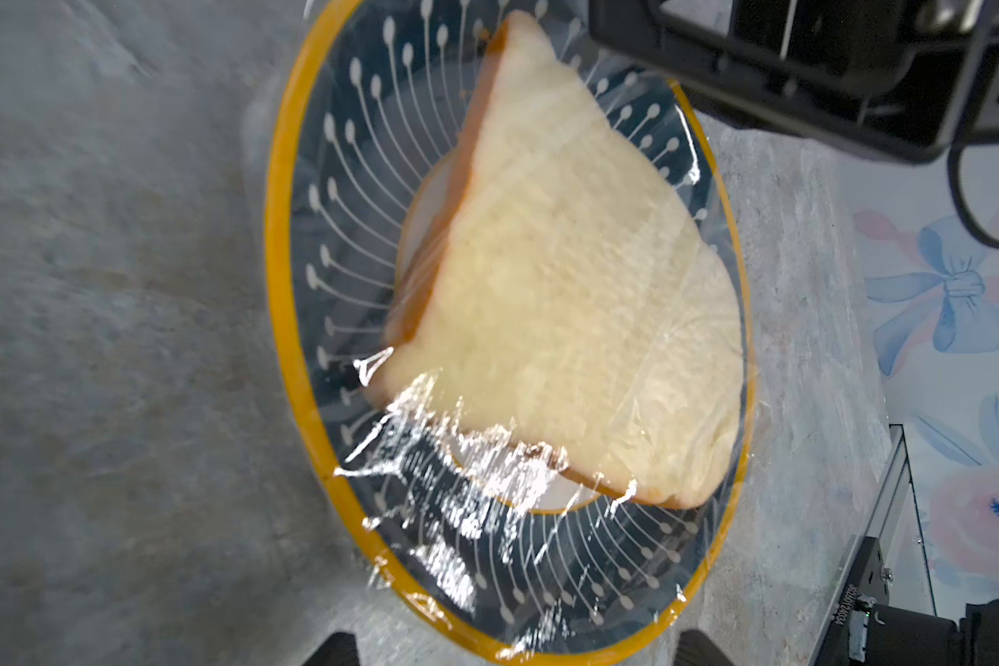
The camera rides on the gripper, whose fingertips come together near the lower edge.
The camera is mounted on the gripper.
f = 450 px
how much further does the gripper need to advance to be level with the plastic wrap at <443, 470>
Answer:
Something like 2.3 cm.
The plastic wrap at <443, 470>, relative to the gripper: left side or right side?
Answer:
Left!
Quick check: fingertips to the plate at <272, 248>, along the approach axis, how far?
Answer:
2.2 cm forward.
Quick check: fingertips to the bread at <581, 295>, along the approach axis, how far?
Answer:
6.0 cm ahead.
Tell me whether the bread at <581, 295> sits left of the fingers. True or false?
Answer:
false
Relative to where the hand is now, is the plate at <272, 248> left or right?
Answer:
For the plate at <272, 248>, it's left.
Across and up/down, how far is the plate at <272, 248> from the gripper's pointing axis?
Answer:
It's 4.5 cm left and 7.3 cm up in the gripper's frame.
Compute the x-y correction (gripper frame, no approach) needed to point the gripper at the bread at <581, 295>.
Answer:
Move 1.7 cm right and 5.4 cm up.
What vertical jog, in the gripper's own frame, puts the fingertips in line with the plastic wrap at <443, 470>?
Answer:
Go 2.6 cm up.
